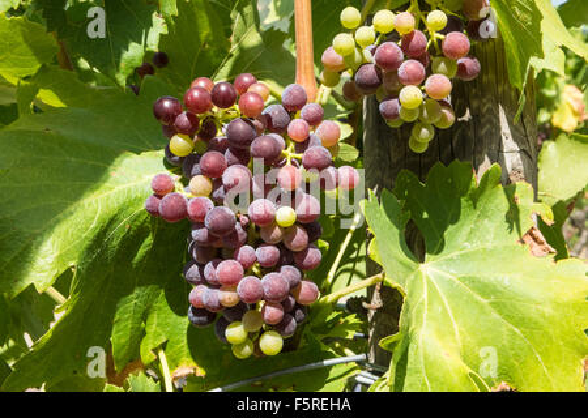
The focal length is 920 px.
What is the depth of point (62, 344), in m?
0.606
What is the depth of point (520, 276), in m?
0.581
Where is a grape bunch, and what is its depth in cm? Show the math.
Pixel: (247, 204)
Endpoints: (239, 76), (258, 353)
Apparent span = sqrt((258 - 239)^2 + (353 - 76)^2) = 278 px
True span ≈ 17.2 cm
Distance from the camera = focal length * true span / apparent span = 920 * 17.2 / 278 = 56.9 cm
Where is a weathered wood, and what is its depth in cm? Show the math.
Pixel: (463, 144)
Endpoints: (371, 358), (502, 45)
Apparent span = sqrt((502 - 371)^2 + (358 - 45)^2) = 339 px
True span ≈ 22.7 cm
Distance from the camera = focal length * true span / apparent span = 920 * 22.7 / 339 = 61.6 cm
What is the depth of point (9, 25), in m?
0.647
